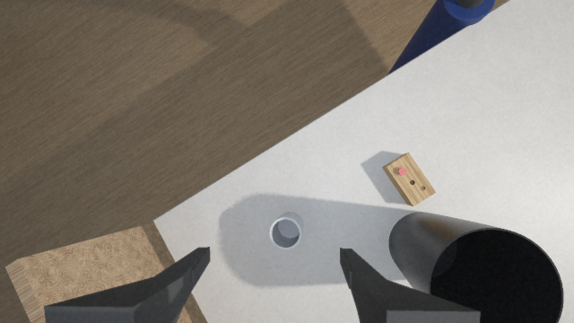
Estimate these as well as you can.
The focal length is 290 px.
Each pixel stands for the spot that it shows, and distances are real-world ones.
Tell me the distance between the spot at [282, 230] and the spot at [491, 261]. 328 millimeters
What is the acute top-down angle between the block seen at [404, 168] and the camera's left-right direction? 58°
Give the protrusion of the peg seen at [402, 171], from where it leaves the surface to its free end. 7 millimeters
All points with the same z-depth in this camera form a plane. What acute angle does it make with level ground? 7°
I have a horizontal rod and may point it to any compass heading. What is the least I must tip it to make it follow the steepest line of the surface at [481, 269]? 88°
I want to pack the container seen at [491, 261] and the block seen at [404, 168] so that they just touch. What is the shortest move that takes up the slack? 15 millimeters
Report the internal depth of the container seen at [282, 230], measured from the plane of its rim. 75 millimeters
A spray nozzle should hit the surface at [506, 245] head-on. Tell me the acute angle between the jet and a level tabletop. 2°
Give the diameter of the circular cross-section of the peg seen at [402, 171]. 13 millimeters
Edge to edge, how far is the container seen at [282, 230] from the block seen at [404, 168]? 176 millimeters
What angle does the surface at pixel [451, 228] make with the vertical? 1°
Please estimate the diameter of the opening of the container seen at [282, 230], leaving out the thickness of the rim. 45 millimeters
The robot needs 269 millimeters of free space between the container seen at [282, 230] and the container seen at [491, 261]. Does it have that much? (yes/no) no
